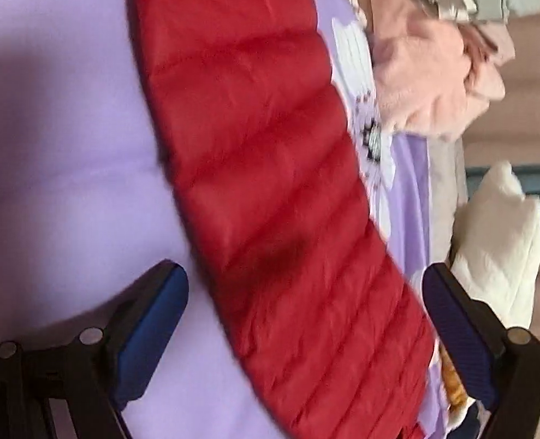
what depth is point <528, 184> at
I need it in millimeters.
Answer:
915
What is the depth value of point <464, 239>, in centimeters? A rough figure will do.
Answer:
50
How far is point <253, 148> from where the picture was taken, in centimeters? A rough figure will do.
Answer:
14
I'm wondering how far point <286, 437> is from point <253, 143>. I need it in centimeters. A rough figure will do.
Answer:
16
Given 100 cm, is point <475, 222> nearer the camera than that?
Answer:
Yes
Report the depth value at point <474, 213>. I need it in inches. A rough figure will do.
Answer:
19
